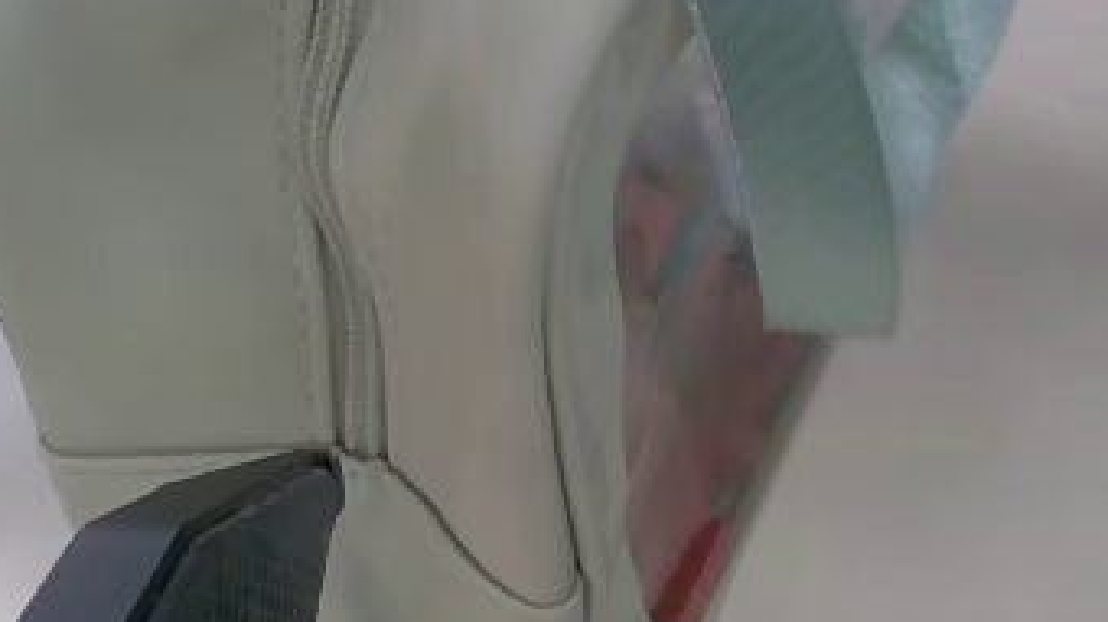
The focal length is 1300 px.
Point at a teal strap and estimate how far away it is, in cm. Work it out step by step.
Location: (822, 206)
Endpoints: (729, 116), (861, 81)
Span in the image = sqrt((861 - 729)^2 + (116 - 81)^2) = 137 px
True span: about 1.8 cm
Depth = focal length * true span / span in the image = 1300 * 1.8 / 137 = 17.1 cm
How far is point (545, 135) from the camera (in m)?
0.13
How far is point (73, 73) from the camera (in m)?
0.14
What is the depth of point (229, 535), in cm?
8.1
